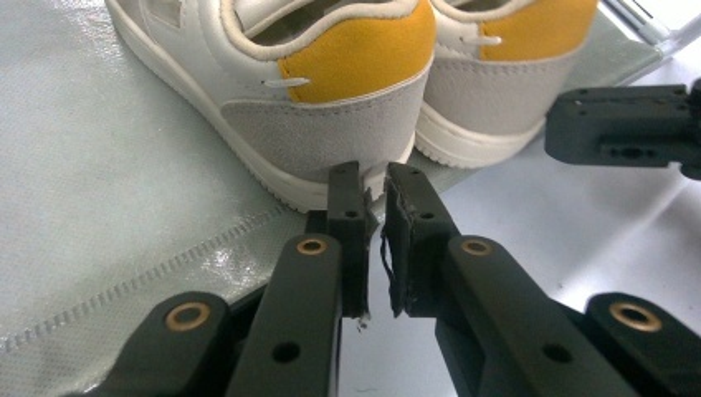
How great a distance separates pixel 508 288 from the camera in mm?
62

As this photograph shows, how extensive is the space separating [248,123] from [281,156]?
0.015 m

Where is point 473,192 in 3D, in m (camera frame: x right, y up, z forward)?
(0.053, 0.003, 0.156)

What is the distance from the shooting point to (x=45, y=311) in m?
0.104

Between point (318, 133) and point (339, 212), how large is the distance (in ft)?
0.112

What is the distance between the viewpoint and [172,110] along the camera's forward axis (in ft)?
0.462

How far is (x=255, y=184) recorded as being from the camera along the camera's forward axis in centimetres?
13.5

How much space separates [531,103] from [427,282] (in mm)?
83

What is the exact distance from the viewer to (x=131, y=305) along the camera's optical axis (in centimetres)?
10.9

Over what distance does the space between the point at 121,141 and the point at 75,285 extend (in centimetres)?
5.2

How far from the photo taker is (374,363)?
117mm

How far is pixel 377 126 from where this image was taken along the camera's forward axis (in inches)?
4.05

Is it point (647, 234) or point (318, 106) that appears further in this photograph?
point (647, 234)

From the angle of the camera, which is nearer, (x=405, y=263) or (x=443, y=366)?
(x=405, y=263)

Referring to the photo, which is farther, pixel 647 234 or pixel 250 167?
pixel 647 234

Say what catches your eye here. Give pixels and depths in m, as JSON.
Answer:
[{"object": "grey mat", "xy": [101, 189], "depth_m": 0.122}]

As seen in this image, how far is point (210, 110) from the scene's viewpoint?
0.126 metres

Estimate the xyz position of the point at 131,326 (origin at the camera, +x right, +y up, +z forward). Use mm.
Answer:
(-66, -38, 107)
